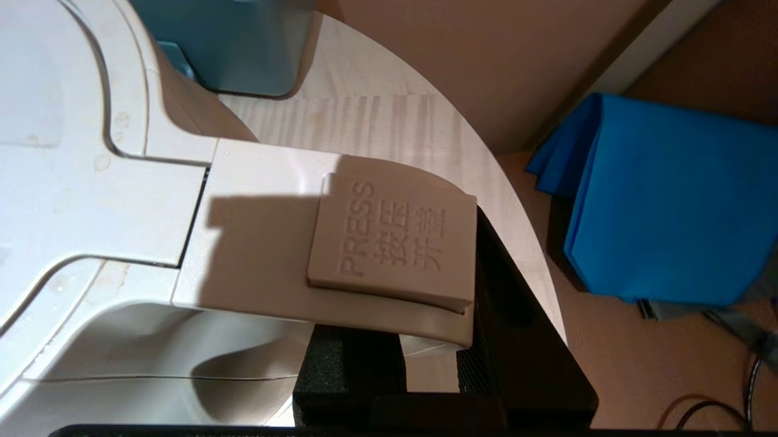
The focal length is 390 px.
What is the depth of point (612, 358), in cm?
52.0
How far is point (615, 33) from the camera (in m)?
0.446
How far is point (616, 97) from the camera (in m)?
0.450
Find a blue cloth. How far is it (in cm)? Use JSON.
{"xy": [668, 200], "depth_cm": 46.5}
